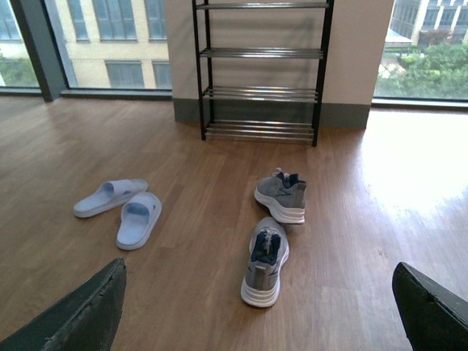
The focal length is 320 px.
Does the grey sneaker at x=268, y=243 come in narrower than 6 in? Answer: yes
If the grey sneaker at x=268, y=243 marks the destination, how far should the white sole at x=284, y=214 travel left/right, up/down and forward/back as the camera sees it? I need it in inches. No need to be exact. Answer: left by 3 in; down by 2 in; back by 8 in
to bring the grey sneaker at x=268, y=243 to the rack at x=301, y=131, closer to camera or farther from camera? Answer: farther
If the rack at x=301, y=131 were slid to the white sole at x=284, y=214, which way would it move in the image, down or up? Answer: down
